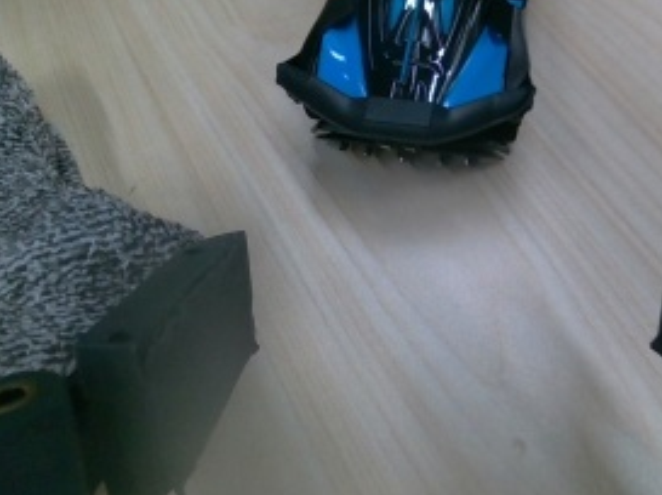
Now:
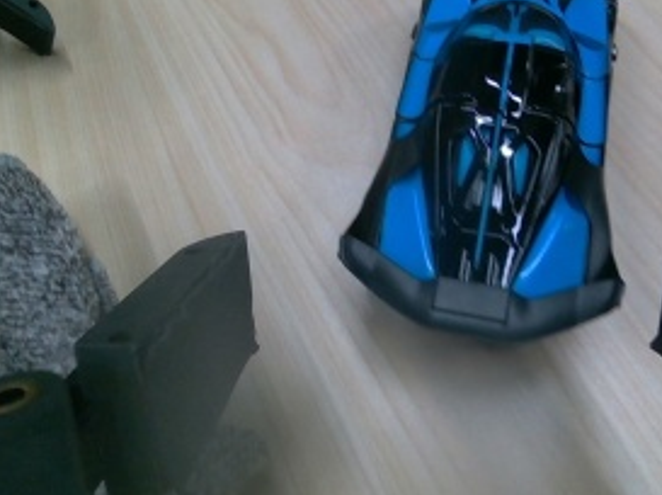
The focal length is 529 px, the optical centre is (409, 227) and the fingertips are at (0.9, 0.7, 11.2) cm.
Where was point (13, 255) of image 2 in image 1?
out of view
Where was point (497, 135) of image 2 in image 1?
out of view
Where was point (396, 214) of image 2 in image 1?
[332, 50]
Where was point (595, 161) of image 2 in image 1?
[517, 5]
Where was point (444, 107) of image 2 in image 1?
out of view
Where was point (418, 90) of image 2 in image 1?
out of view
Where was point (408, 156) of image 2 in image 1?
[344, 4]
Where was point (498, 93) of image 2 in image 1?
out of view
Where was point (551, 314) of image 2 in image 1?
[470, 115]
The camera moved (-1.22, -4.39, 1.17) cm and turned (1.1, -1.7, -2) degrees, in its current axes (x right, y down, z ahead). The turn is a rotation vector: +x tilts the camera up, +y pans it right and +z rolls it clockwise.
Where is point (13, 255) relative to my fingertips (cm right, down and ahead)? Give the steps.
Same point in image 1: out of view, so can't triangulate
Estimated depth ≈ 14.2 cm
Right of the camera = (x - centre x) × depth / focal length = (13 - 409) × 14.2 / 529 = -10.6 cm
Down from the camera = (y - centre y) × depth / focal length = (255 - 227) × 14.2 / 529 = 0.8 cm
From the fingertips = (right, down, depth) - fingertips = (-10.6, 0.8, 14.2) - (0.9, 0.7, 11.2) = (-11.5, 0.1, 3.0) cm
Between the fingers? no
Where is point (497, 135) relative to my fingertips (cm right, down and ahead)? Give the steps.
Same point in image 1: out of view, so can't triangulate
Estimated depth ≈ 14.5 cm
Right of the camera = (x - centre x) × depth / focal length = (497 - 409) × 14.5 / 529 = 2.4 cm
Down from the camera = (y - centre y) × depth / focal length = (135 - 227) × 14.5 / 529 = -2.5 cm
From the fingertips = (right, down, depth) - fingertips = (2.4, -2.5, 14.5) - (0.9, 0.7, 11.2) = (1.5, -3.2, 3.3) cm
Between the fingers? no
